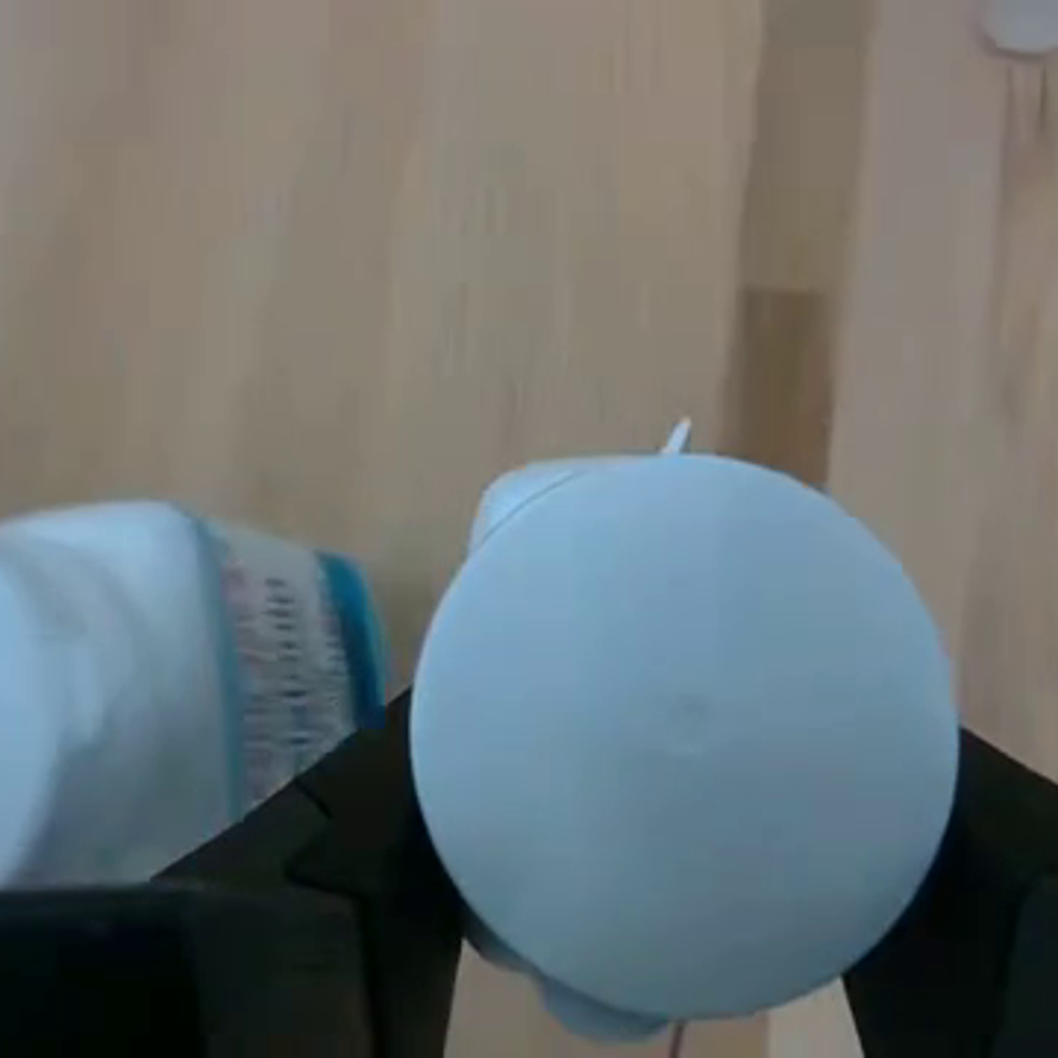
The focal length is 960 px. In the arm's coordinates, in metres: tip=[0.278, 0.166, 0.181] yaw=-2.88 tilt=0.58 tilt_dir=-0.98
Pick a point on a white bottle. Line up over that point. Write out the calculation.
White bottle: at (680, 721)
Going straight down, the gripper lands at: (622, 705)
Error right in the picture ≈ 0.009 m
Error up in the picture ≈ -0.001 m
Picture right, in the arm's axes = (cos(yaw), sin(yaw)) = (cos(-2.88), sin(-2.88)) = (-0.966, -0.259)
Picture up, in the arm's axes = (-sin(yaw), cos(yaw)) = (0.259, -0.966)
Move = error right × picture right + error up × picture up = 0.009 × (-0.966, -0.259) + (-0.001) × (0.259, -0.966) = (-0.009, -0.001) m
Target = tip + move = (0.278, 0.166) + (-0.009, -0.001) = (0.269, 0.165) m
Distance to move = √((-0.009)² + (-0.001)²) = 0.009 m
Lined up before the move (within 0.02 m)? 0.009 < 0.02, so yes
